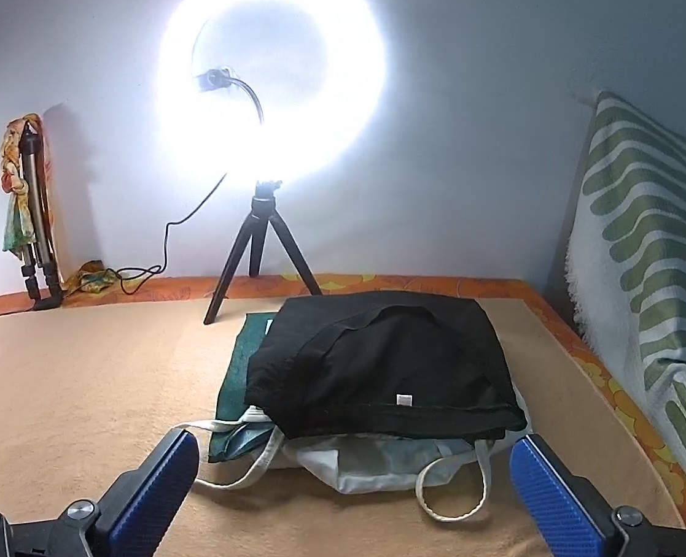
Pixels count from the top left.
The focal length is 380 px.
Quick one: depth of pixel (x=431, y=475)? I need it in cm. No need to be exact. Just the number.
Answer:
28
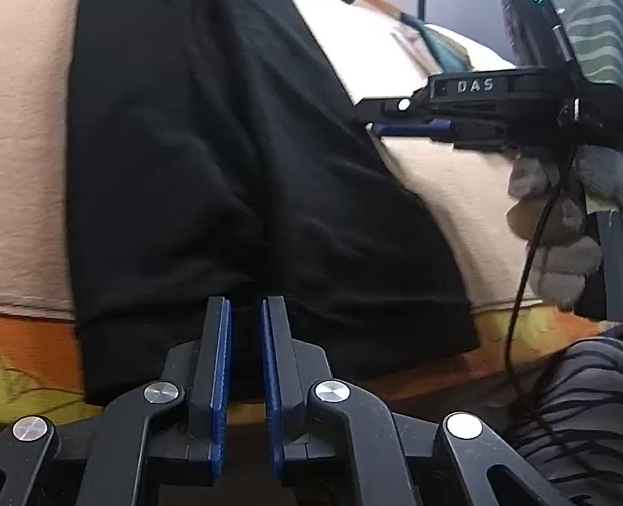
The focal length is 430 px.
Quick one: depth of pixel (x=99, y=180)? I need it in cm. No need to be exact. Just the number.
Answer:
14
